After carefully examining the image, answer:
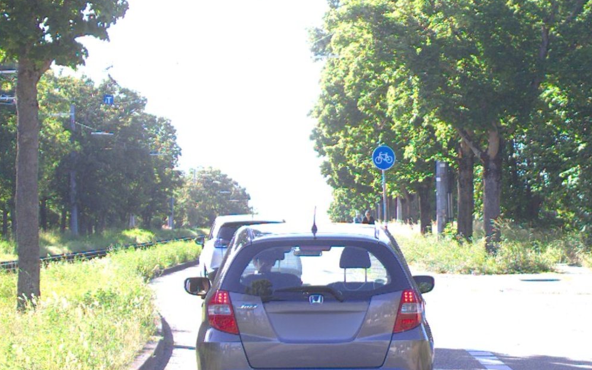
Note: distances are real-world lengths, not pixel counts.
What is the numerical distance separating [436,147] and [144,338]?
136ft

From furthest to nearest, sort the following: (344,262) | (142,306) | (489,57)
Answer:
(489,57), (142,306), (344,262)

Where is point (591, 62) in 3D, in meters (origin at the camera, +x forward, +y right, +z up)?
(50.11, 7.30, 3.01)

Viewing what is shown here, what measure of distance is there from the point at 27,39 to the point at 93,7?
959mm

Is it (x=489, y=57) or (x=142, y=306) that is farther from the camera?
(x=489, y=57)

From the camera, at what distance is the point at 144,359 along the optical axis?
65.3ft

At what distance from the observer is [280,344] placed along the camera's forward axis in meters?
13.3

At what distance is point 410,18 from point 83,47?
24.4 m

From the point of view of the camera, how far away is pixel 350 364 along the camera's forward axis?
13.3 meters

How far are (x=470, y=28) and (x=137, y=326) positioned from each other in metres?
27.0

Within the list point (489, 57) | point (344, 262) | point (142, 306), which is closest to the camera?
point (344, 262)

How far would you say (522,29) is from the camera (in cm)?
4996

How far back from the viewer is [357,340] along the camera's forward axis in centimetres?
1333

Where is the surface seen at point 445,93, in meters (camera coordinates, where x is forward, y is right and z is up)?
(48.36, 3.57, 2.16)

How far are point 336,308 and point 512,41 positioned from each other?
37612mm

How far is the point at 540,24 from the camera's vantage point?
50951mm

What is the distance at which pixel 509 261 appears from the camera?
164ft

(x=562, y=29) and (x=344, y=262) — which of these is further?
(x=562, y=29)

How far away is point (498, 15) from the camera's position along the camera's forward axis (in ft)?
160

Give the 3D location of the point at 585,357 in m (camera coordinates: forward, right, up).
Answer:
(23.06, 3.31, -1.96)

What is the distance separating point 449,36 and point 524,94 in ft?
7.79

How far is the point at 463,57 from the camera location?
163ft
